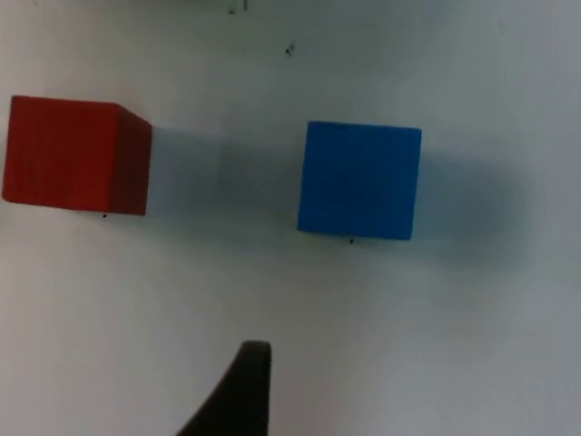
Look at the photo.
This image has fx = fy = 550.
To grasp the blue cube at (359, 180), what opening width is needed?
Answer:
1.9 inches
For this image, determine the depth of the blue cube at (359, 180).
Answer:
9.5 inches
